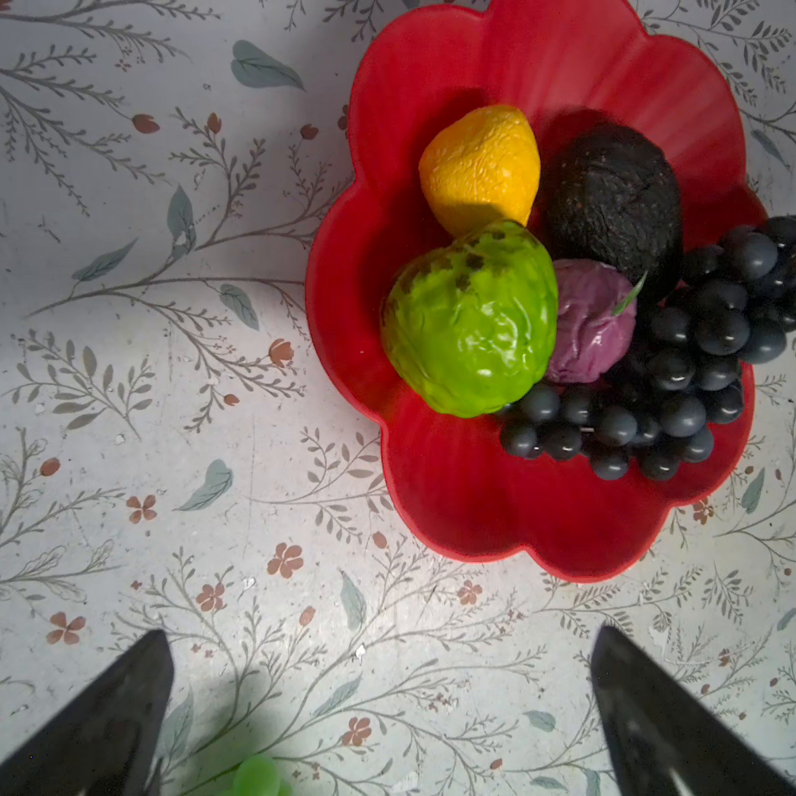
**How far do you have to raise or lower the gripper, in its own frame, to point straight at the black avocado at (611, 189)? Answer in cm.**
The up/down move of the end effector in its own frame that lines it up with the black avocado at (611, 189) is 7.6 cm up.

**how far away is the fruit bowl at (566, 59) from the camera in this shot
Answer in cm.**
Its depth is about 21.3 cm.

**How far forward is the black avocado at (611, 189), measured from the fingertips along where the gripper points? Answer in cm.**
That'd be 16.1 cm.

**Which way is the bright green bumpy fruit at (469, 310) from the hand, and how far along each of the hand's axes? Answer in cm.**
Move 3.6 cm to the right, 4.0 cm up and 10.1 cm forward.

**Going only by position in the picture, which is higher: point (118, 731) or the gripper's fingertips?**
In the picture, the gripper's fingertips appear higher than point (118, 731).

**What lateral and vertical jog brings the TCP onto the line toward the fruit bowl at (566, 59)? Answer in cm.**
Shift it 9.3 cm to the right and 12.7 cm up.

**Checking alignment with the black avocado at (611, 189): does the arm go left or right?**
From what I can see, right.

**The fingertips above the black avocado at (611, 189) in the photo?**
No.

